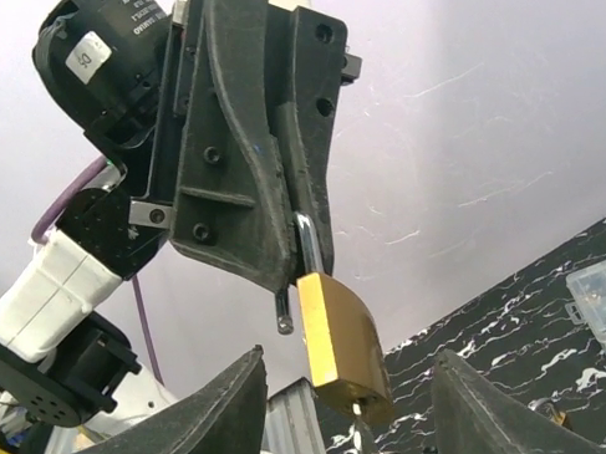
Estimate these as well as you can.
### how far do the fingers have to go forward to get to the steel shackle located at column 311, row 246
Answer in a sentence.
The along-axis distance from the fingertips to the steel shackle located at column 311, row 246 works out to 3.1 cm.

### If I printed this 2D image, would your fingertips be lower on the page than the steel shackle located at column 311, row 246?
Yes.

